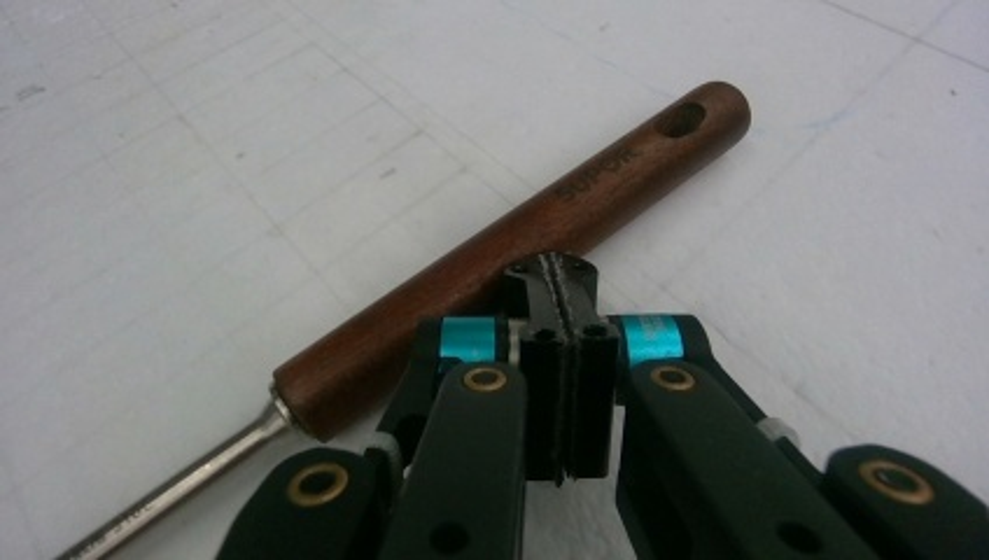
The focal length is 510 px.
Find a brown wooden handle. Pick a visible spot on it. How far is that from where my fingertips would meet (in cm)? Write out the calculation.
Where the fingertips would meet: at (533, 309), depth ≈ 11.2 cm
Brown wooden handle: at (334, 379), depth ≈ 10.0 cm
Forward = object depth - fingertip depth = 10.0 - 11.2 = -1.2 cm
Right of the fingertips ≈ -4.0 cm
Down from the fingertips ≈ 1.3 cm
Distance = √(forward² + right² + down²) = √((-1.2)² + (-4.0)² + 1.3²) = 4.4 cm
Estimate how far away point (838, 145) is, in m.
0.136
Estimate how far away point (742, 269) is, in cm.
11.8
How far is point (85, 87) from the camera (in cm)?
16.1
